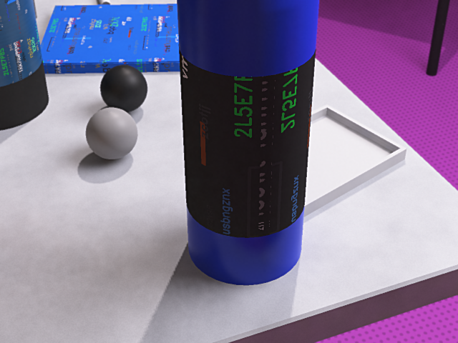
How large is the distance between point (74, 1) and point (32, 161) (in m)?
0.301

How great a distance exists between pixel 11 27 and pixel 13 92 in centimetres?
5.5

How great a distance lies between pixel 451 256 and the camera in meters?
0.503

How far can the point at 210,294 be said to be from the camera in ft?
1.562

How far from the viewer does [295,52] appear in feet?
1.295

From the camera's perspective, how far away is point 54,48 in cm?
72.2

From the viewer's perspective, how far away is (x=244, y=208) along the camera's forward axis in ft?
1.459

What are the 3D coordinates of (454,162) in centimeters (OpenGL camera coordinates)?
(49.2, 2.0, -166.3)

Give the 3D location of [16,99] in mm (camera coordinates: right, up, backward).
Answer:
(-173, 58, -619)

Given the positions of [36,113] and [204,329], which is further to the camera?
[36,113]

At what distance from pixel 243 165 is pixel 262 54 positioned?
69 mm

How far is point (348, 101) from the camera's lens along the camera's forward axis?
0.663 meters

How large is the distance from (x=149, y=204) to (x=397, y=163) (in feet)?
0.633

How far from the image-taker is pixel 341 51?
2.086m

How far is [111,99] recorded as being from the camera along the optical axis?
627mm

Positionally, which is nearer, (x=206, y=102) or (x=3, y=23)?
(x=206, y=102)

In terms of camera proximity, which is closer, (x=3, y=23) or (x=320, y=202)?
(x=320, y=202)
